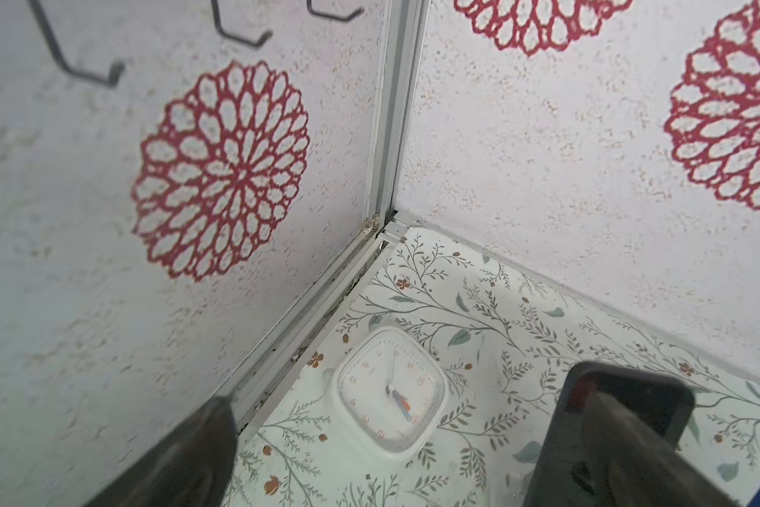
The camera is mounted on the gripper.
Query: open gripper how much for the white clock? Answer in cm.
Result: 8.9
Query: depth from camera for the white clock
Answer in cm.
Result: 30.8
